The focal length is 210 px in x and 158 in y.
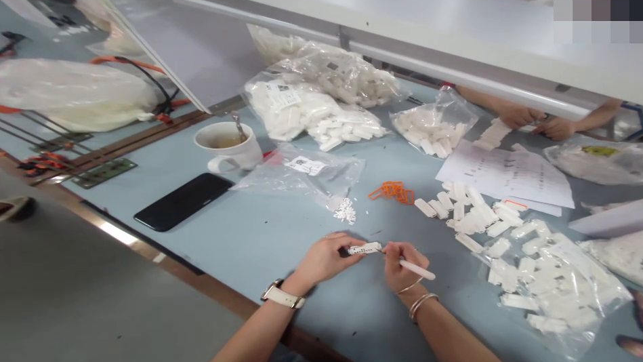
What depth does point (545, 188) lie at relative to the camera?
36.8 centimetres

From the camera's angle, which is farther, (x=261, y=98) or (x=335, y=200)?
(x=261, y=98)

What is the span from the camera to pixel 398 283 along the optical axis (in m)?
0.285

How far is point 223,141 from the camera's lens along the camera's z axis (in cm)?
54.3

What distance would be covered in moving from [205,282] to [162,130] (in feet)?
1.779

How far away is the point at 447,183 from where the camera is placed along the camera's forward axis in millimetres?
437

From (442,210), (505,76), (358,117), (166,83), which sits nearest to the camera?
(505,76)

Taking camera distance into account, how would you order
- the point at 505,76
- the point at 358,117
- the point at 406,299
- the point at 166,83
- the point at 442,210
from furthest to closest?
the point at 166,83 > the point at 358,117 > the point at 442,210 > the point at 406,299 > the point at 505,76

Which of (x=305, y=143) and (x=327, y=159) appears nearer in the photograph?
(x=327, y=159)

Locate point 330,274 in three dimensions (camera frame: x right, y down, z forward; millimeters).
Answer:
(13, 190, 328)

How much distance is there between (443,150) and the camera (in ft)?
1.647

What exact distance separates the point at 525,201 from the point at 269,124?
650 millimetres

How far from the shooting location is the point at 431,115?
562mm

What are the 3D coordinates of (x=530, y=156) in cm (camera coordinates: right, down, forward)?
(53.8, -9.2, 43.9)

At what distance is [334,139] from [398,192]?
9.50 inches

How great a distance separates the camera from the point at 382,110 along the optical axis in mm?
694

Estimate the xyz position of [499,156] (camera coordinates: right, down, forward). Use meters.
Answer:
(0.479, -0.093, 0.485)

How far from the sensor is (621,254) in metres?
0.235

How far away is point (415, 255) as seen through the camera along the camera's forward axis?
0.920 ft

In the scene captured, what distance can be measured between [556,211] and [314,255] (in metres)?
0.537

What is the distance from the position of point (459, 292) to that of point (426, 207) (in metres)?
0.213

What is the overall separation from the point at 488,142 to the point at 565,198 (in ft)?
0.880

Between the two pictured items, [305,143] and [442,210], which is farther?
[305,143]
